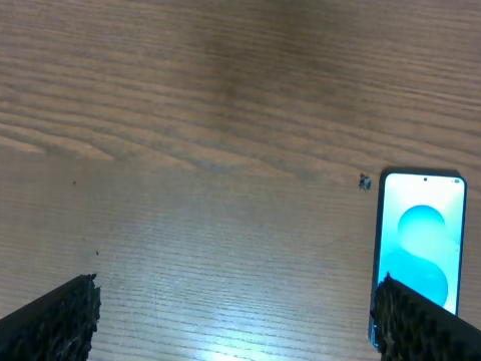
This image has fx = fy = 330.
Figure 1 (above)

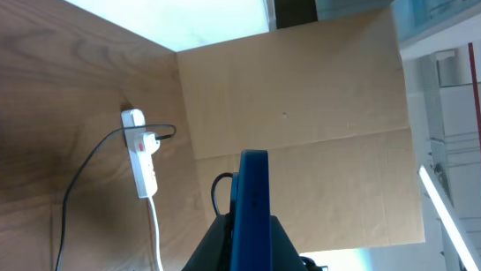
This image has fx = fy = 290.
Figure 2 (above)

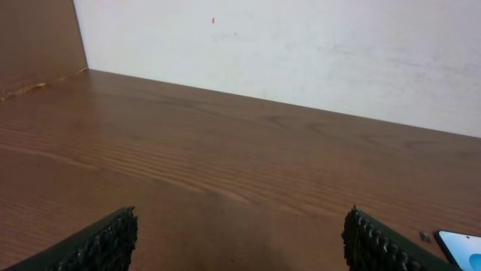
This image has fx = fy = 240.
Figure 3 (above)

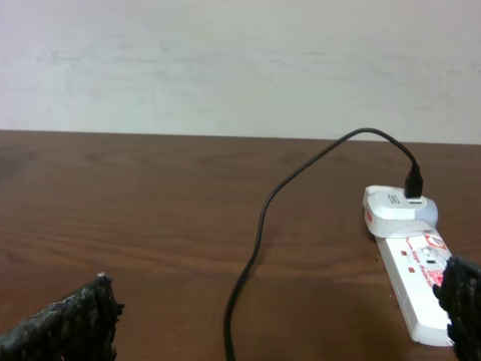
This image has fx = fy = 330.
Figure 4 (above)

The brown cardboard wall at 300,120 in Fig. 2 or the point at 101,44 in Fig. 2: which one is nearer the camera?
The point at 101,44 in Fig. 2
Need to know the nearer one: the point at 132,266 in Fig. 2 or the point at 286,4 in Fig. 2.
The point at 132,266 in Fig. 2
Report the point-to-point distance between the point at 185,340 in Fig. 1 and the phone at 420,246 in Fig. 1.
0.222 m
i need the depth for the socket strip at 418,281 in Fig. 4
0.269 m
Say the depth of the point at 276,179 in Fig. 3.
0.370 m
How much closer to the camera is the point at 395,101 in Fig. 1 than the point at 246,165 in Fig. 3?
0.096 m
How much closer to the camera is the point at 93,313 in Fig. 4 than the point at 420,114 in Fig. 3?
0.477 m
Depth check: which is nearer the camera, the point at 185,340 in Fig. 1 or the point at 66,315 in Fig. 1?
The point at 66,315 in Fig. 1
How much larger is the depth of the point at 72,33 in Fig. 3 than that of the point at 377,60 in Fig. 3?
0.086 m
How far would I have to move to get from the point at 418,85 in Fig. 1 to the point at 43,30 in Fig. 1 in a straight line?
0.337 m
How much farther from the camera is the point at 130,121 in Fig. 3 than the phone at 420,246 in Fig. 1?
0.182 m
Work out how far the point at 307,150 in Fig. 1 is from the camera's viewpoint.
0.290 m
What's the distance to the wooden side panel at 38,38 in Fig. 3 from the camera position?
0.537 m
